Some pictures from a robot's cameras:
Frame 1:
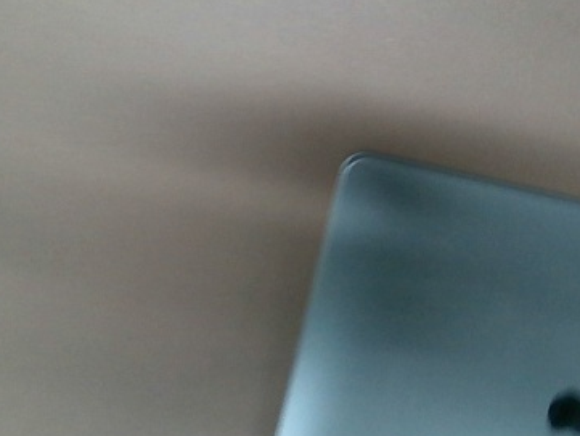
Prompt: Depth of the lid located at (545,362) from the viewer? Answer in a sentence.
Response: The camera is separated from the lid located at (545,362) by 31.8 cm.

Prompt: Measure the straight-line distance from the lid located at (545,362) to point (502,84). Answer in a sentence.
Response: In the real scene, the lid located at (545,362) and point (502,84) are separated by 14.5 cm, point to point.

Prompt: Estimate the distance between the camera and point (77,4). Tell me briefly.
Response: Point (77,4) sits 27.2 cm from the camera.

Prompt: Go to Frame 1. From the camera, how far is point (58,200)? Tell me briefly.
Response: Point (58,200) appears at a camera distance of 30.1 cm.

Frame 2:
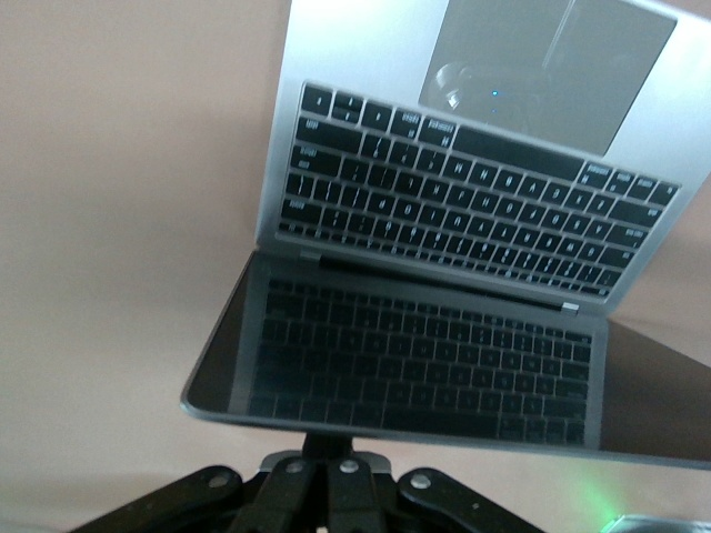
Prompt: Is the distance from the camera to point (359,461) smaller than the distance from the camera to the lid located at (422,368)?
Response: Yes

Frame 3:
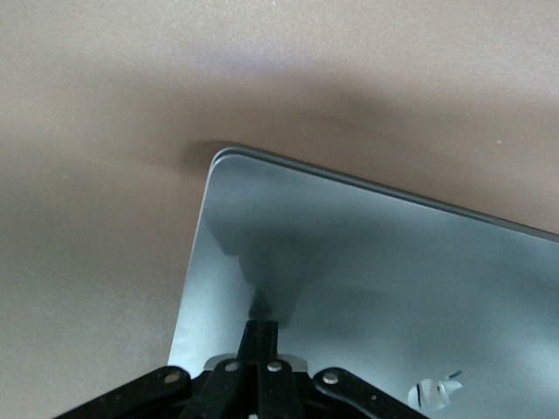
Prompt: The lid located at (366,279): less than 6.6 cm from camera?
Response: No

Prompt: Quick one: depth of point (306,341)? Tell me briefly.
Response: The distance from the camera to point (306,341) is 17.5 cm.

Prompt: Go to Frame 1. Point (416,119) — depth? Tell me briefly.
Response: The camera sees point (416,119) at a depth of 28.5 cm.

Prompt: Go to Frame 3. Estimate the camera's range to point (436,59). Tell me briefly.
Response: Measured from the camera, point (436,59) is 12.3 cm away.

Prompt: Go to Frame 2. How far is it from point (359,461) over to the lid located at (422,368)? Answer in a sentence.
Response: As the crow flies, point (359,461) to the lid located at (422,368) is 11.4 cm.

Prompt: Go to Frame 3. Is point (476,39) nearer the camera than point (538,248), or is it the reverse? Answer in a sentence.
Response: For point (476,39) versus point (538,248), closer to the camera is point (476,39).

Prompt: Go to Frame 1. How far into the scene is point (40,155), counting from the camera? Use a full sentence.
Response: The distance between the camera and point (40,155) comes out to 29.4 cm.

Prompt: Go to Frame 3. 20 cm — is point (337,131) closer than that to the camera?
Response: Yes

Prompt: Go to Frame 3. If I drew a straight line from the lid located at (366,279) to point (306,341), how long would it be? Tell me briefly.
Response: Straight-line distance, the lid located at (366,279) to point (306,341): 4.7 cm.

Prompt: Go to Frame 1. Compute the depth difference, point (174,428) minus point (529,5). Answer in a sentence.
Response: Seen from the camera, point (174,428) lies further off than point (529,5) by about 7.7 cm.

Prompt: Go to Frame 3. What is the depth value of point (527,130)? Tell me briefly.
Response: Point (527,130) sits 13.7 cm from the camera.

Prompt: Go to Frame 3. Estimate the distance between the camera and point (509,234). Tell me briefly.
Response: The range from the camera to point (509,234) is 15.5 cm.

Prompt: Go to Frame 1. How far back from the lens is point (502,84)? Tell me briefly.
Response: The image puts point (502,84) at a depth of 27.8 cm.

